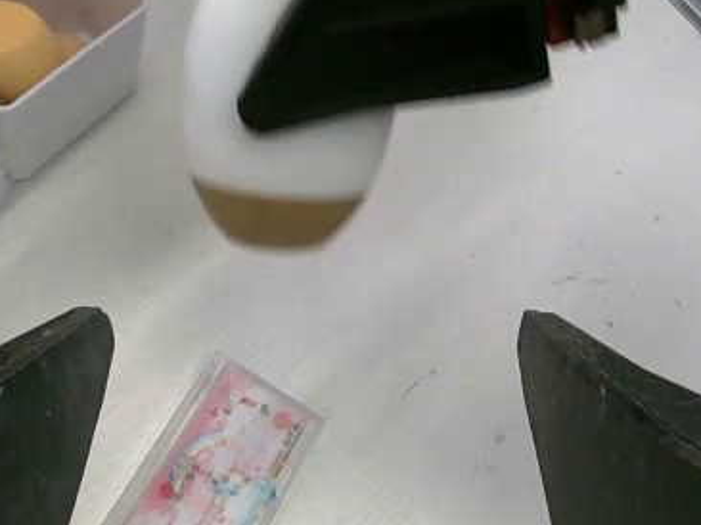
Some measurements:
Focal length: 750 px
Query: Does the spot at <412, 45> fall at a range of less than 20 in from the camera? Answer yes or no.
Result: yes
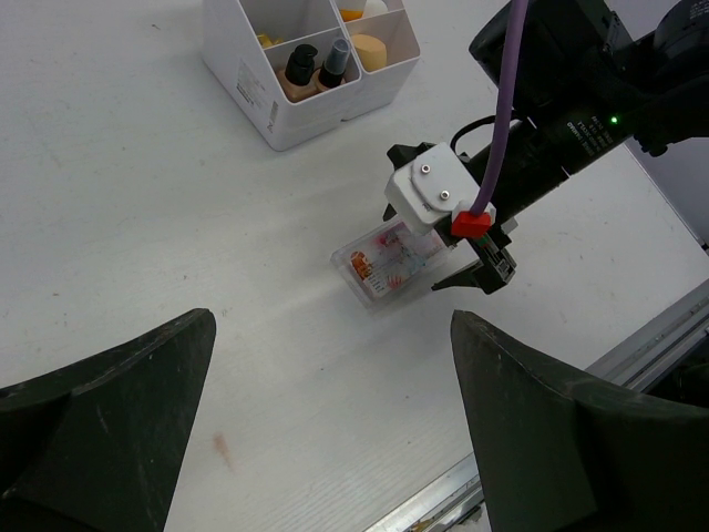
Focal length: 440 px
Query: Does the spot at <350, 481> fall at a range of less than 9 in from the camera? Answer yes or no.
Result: no
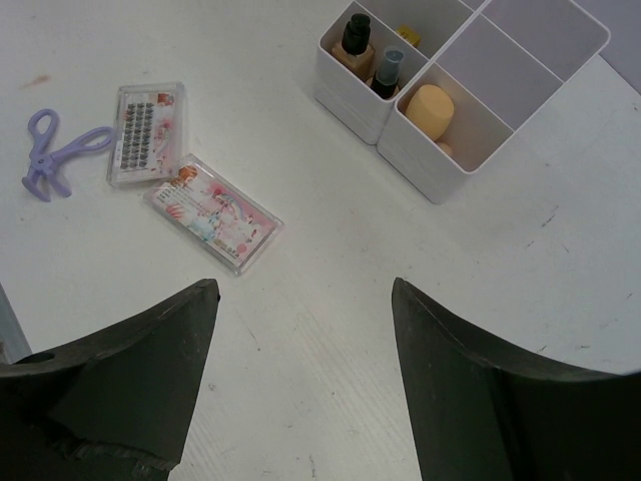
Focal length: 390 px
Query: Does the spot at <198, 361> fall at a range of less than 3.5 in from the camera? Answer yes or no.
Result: no
